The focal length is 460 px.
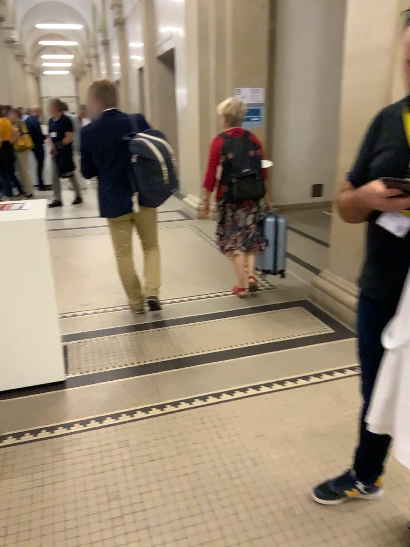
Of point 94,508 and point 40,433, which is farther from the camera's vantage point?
point 40,433

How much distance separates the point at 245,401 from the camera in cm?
250

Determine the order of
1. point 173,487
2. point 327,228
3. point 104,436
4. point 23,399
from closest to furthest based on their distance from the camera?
point 173,487, point 104,436, point 23,399, point 327,228

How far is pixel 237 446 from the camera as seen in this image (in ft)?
7.11

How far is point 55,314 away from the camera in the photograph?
8.41ft

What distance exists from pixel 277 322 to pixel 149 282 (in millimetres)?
1030

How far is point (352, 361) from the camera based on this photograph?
113 inches

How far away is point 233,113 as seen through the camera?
350cm

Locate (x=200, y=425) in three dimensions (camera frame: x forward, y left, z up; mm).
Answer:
(2318, 26, -779)

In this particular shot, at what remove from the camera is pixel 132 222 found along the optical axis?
3.41 m

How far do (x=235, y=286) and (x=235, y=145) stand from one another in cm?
122

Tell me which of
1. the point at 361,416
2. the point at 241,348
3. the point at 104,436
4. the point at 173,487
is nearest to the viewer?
the point at 361,416

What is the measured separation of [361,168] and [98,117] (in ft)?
7.31

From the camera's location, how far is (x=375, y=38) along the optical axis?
2859 millimetres

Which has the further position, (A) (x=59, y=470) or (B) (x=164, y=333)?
(B) (x=164, y=333)

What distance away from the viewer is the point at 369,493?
6.06ft

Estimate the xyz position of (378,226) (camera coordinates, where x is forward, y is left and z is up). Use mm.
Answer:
(1355, -512, 135)

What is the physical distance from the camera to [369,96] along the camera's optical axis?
2.96 metres

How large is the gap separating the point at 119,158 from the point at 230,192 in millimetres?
869

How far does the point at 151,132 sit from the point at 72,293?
167 centimetres

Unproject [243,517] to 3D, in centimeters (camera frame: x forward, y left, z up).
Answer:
(178, -15, -96)

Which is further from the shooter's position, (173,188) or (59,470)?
(173,188)

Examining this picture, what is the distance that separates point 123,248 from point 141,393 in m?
1.26
